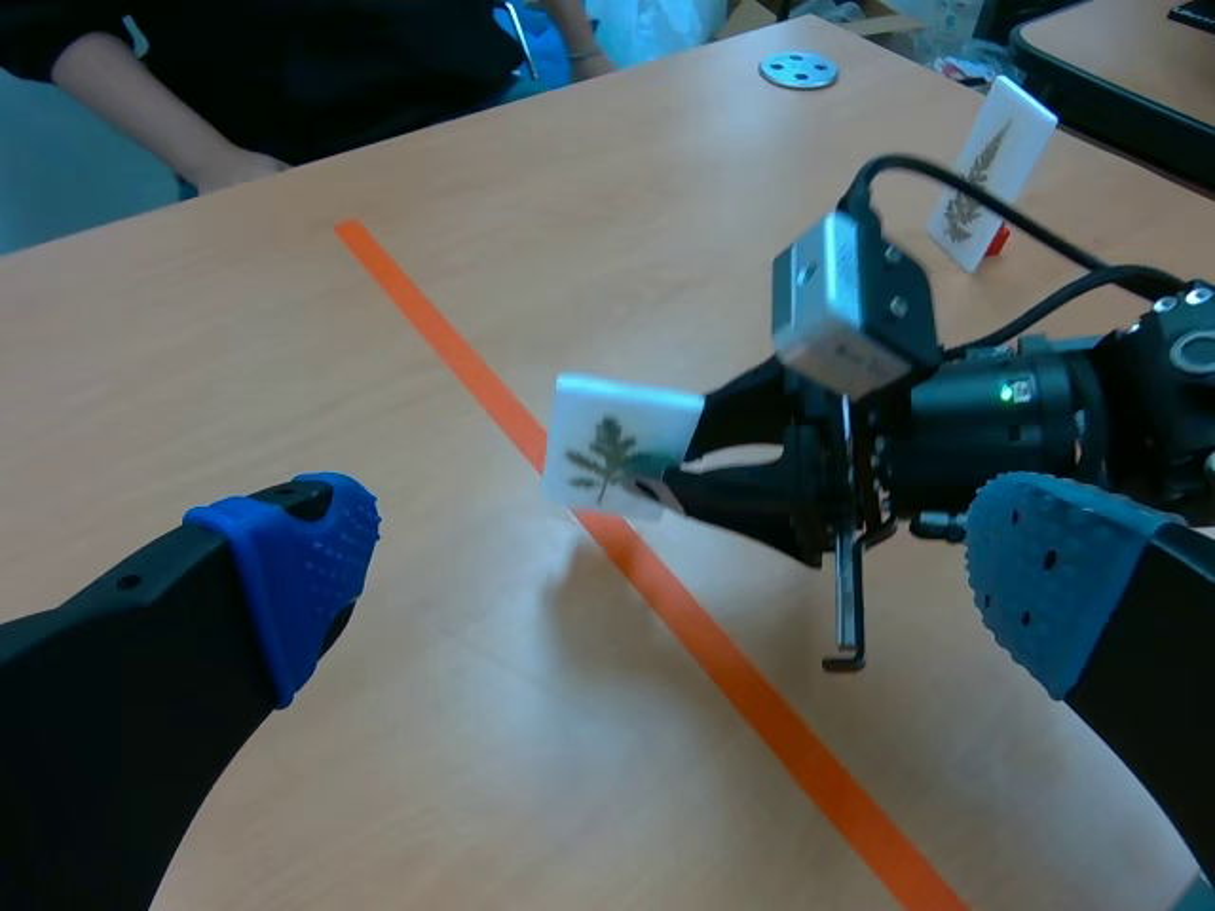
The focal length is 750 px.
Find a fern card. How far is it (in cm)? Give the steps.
Location: (610, 422)
Opposite edges: (549, 436), (682, 459)
Size in the image = sqrt((682 - 549)**2 + (459 - 436)**2) = 135 px
True size ~ 5.6 cm
Depth = focal length * true size / size in the image = 750 * 5.6 / 135 = 31.1 cm
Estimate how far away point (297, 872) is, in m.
0.28
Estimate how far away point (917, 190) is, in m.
0.60
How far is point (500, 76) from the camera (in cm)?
88.4
